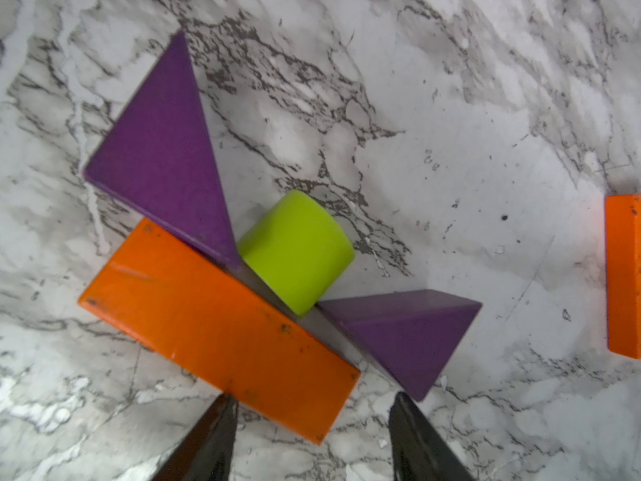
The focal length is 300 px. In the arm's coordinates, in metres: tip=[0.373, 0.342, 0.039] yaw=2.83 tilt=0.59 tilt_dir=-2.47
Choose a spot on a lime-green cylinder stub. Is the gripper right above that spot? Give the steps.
Lime-green cylinder stub: at (296, 251)
Spot straight below the gripper: (312, 406)
Gap right in the picture ≈ -0.006 m
Gap up in the picture ≈ 0.049 m
Picture right, in the arm's axes = (cos(yaw), sin(yaw)) = (cos(2.83), sin(2.83)) = (-0.952, 0.307)
Picture up, in the arm's axes = (-sin(yaw), cos(yaw)) = (-0.307, -0.952)
Move = gap right × picture right + gap up × picture up = -0.006 × (-0.952, 0.307) + 0.049 × (-0.307, -0.952) = (-0.009, -0.048) m
Goal = tip + move = (0.373, 0.342) + (-0.009, -0.048) = (0.364, 0.294) m
Length of the move = √((-0.009)² + (-0.048)²) = 0.049 m
Lined up (within 0.02 m)? 0.049 ≥ 0.02, so no
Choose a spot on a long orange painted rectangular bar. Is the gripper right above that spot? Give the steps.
Long orange painted rectangular bar: at (219, 326)
Spot straight below the gripper: (312, 406)
Gap right in the picture ≈ -0.030 m
Gap up in the picture ≈ 0.027 m
Picture right, in the arm's axes = (cos(yaw), sin(yaw)) = (cos(2.83), sin(2.83)) = (-0.952, 0.307)
Picture up, in the arm's axes = (-sin(yaw), cos(yaw)) = (-0.307, -0.952)
Move = gap right × picture right + gap up × picture up = -0.030 × (-0.952, 0.307) + 0.027 × (-0.307, -0.952) = (0.020, -0.035) m
Goal = tip + move = (0.373, 0.342) + (0.020, -0.035) = (0.393, 0.307) m
Length of the move = √(0.020² + (-0.035)²) = 0.040 m
Lined up (within 0.02 m)? 0.040 ≥ 0.02, so no
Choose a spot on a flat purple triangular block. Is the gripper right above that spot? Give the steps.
Flat purple triangular block: at (163, 149)
Spot straight below the gripper: (312, 406)
Gap right in the picture ≈ -0.044 m
Gap up in the picture ≈ 0.072 m
Picture right, in the arm's axes = (cos(yaw), sin(yaw)) = (cos(2.83), sin(2.83)) = (-0.952, 0.307)
Picture up, in the arm's axes = (-sin(yaw), cos(yaw)) = (-0.307, -0.952)
Move = gap right × picture right + gap up × picture up = -0.044 × (-0.952, 0.307) + 0.072 × (-0.307, -0.952) = (0.020, -0.082) m
Goal = tip + move = (0.373, 0.342) + (0.020, -0.082) = (0.393, 0.260) m
Length of the move = √(0.020² + (-0.082)²) = 0.084 m
Lined up (within 0.02 m)? 0.084 ≥ 0.02, so no
